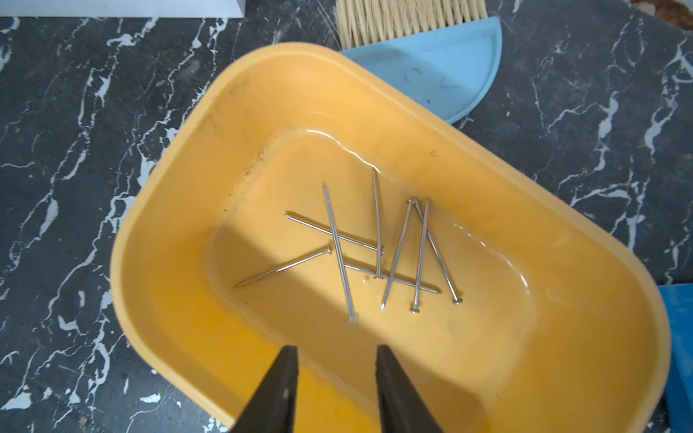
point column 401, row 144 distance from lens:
0.144 m
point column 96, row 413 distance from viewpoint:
0.179 m
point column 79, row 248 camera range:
0.188 m
